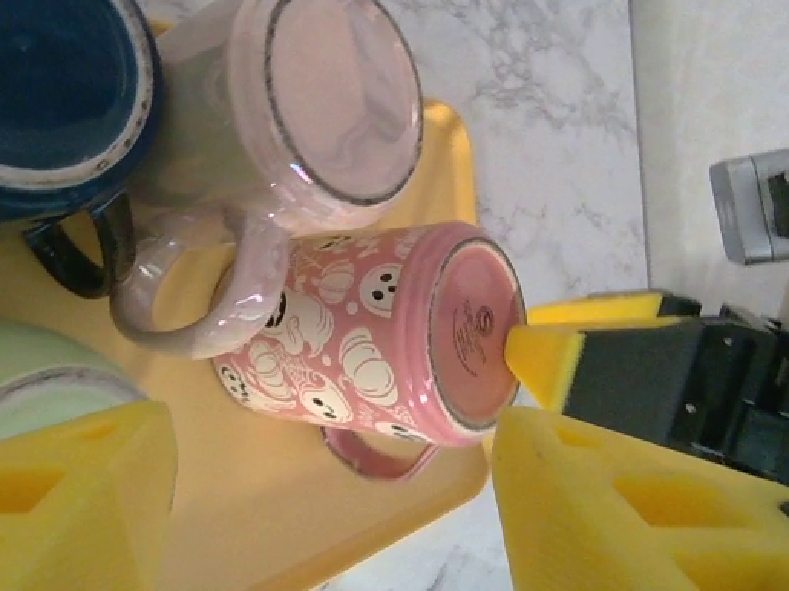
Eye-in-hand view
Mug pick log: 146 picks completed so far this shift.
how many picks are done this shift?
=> 146 picks have been completed so far this shift.
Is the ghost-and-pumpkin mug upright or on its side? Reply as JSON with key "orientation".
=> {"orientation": "on its side"}
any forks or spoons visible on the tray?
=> No, none visible.
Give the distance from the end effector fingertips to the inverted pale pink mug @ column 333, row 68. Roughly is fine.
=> 0.12 m
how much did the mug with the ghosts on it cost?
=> Can't tell from the photo.
